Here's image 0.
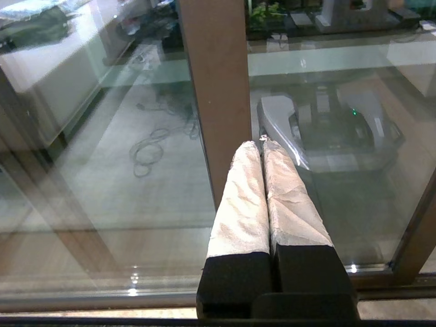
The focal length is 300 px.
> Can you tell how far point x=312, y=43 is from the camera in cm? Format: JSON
{"value_cm": 43.9}
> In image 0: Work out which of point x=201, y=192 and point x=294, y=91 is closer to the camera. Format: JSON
{"value": "point x=294, y=91"}
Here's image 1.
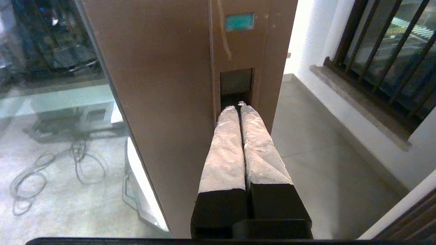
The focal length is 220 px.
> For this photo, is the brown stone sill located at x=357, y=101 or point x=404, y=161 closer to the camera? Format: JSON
{"value": "point x=404, y=161"}
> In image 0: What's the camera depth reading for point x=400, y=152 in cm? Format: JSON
{"value_cm": 57.8}
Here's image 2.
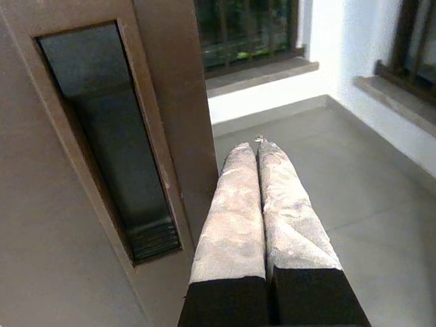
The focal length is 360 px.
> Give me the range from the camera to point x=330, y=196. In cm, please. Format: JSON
{"value_cm": 159.5}
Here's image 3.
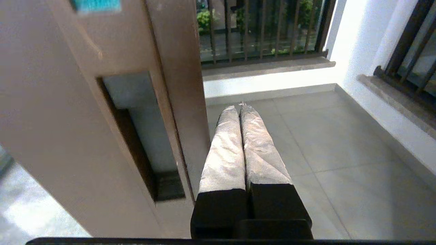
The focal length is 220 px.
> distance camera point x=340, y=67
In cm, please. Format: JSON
{"value_cm": 192.8}
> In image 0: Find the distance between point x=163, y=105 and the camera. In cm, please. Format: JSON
{"value_cm": 51.4}
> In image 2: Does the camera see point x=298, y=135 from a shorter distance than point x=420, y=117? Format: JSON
{"value": false}
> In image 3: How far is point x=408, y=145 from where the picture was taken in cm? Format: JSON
{"value_cm": 138.0}
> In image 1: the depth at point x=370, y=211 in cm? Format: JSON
{"value_cm": 122.3}
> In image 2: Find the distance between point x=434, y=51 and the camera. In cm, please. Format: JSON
{"value_cm": 153.3}
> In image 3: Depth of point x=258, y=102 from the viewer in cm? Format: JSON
{"value_cm": 192.6}
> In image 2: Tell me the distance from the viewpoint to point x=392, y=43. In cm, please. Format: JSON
{"value_cm": 169.9}
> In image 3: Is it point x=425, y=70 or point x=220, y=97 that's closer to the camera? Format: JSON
{"value": "point x=425, y=70"}
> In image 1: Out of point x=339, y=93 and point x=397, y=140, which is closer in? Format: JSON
{"value": "point x=397, y=140"}
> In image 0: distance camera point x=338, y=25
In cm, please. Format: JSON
{"value_cm": 41.8}
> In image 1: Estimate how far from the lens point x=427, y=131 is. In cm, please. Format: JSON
{"value_cm": 109.0}
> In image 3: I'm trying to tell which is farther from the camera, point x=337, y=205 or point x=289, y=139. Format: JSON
{"value": "point x=289, y=139"}
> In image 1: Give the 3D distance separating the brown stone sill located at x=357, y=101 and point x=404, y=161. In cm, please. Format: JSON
{"value_cm": 45.7}
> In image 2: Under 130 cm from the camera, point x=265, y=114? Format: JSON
{"value": false}
